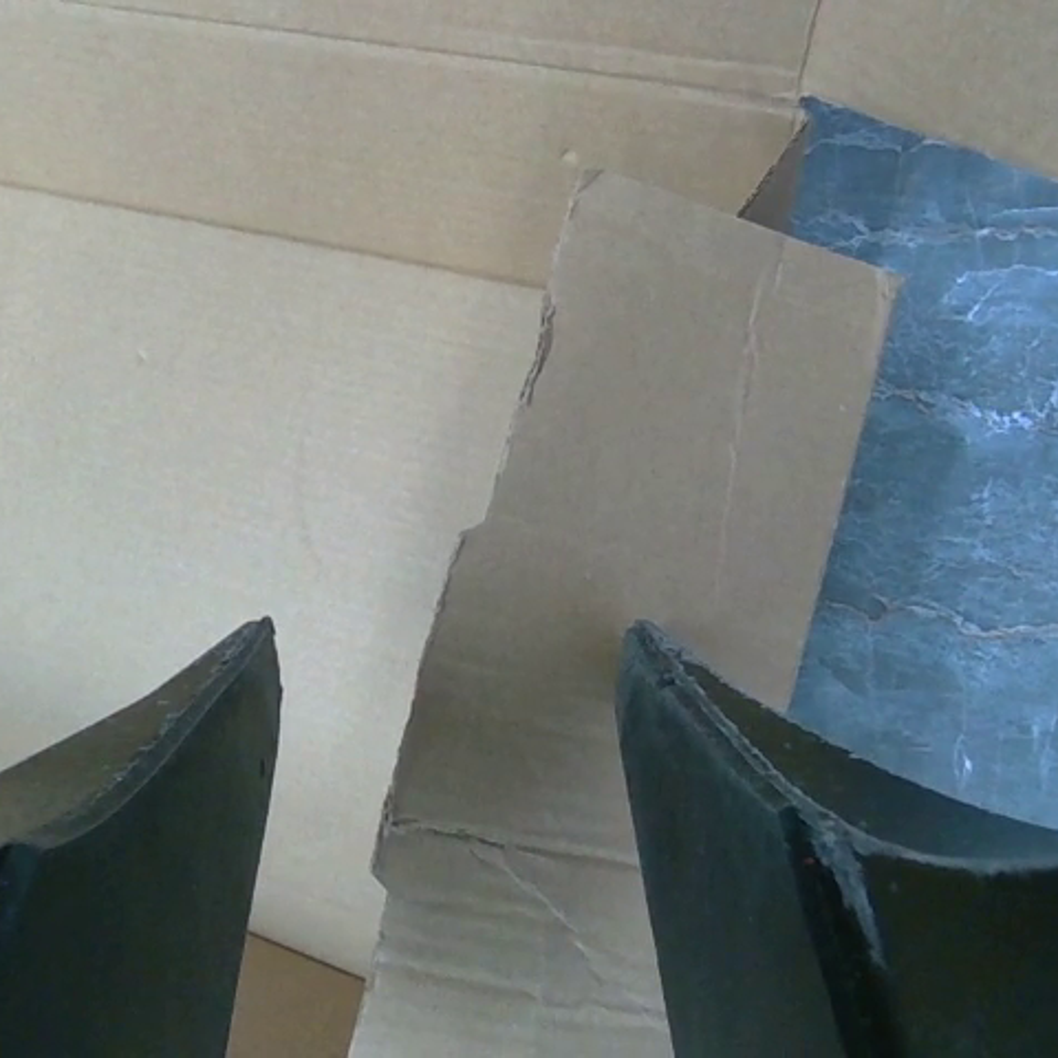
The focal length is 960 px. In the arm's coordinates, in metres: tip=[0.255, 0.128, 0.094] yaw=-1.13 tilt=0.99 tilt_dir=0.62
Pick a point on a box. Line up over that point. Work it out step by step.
Box: pixel (106, 276)
Where the gripper would land: (445, 639)
Error right in the picture ≈ -0.123 m
Error up in the picture ≈ 0.098 m
Picture right, in the arm's axes = (cos(yaw), sin(yaw)) = (cos(-1.13), sin(-1.13)) = (0.427, -0.904)
Picture up, in the arm's axes = (-sin(yaw), cos(yaw)) = (0.904, 0.427)
Move = error right × picture right + error up × picture up = -0.123 × (0.427, -0.904) + 0.098 × (0.904, 0.427) = (0.036, 0.153) m
Goal = tip + move = (0.255, 0.128) + (0.036, 0.153) = (0.291, 0.281) m
Length of the move = √(0.036² + 0.153²) = 0.157 m
Lined up to begin with (within 0.02 m)? 0.157 ≥ 0.02, so no
